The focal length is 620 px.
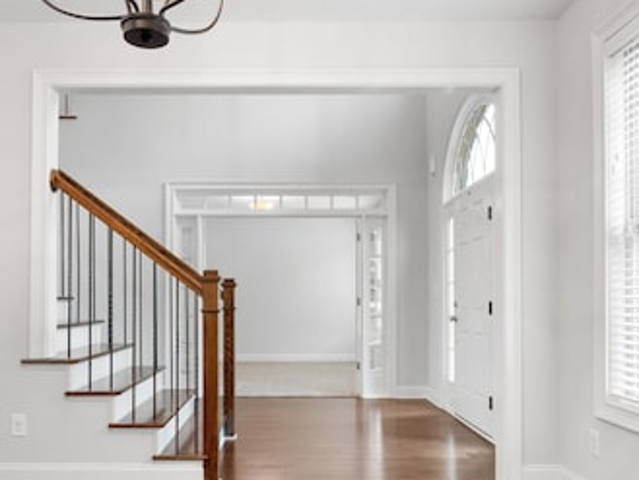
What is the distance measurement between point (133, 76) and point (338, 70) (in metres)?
1.14

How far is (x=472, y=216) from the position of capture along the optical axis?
16.8 ft

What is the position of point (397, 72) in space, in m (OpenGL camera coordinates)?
(0.42, 0.90, -3.53)

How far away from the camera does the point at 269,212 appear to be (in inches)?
262

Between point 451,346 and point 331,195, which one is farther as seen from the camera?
point 331,195

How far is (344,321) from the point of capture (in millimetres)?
10095

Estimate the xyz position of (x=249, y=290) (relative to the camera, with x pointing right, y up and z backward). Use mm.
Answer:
(-1146, -835, -9897)

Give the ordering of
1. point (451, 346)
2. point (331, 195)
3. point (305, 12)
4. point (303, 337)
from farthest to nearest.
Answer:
point (303, 337), point (331, 195), point (451, 346), point (305, 12)

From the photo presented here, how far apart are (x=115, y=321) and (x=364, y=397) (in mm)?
2637

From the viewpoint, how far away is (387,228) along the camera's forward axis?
6.53 meters

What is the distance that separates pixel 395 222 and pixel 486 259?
1.87 metres

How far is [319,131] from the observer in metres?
6.57

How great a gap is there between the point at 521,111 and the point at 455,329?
2.44 metres

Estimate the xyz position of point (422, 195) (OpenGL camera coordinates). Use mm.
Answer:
(1059, 444, -6594)

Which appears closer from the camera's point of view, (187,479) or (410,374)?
(187,479)

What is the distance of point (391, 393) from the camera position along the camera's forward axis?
631cm

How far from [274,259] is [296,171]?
12.3ft

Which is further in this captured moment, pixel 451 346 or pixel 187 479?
pixel 451 346

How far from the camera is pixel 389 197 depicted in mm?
6574

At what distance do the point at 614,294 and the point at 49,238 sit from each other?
2.93 metres

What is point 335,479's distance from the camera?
340 cm

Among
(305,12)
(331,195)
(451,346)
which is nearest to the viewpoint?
(305,12)

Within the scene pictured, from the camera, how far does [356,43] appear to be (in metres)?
3.54
